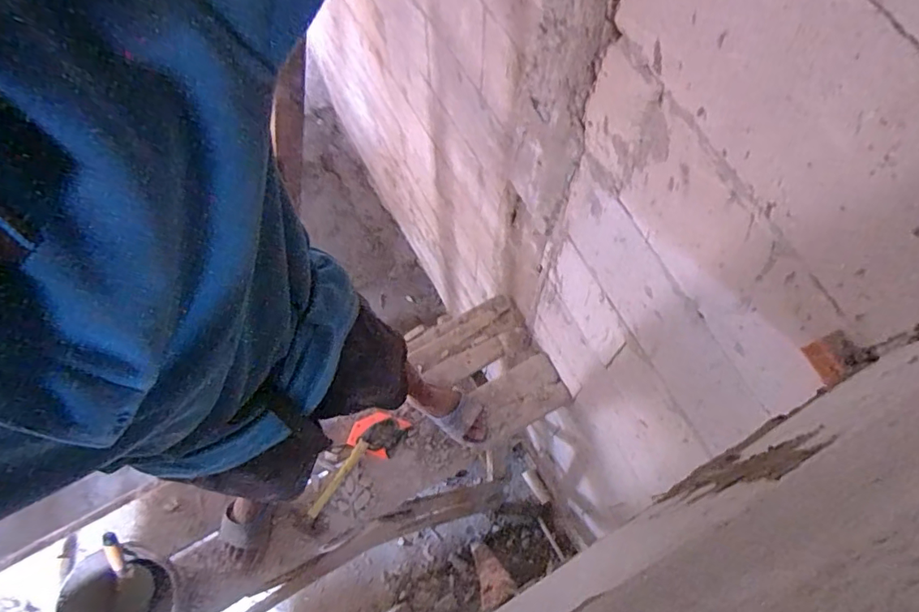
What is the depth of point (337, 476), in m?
1.333
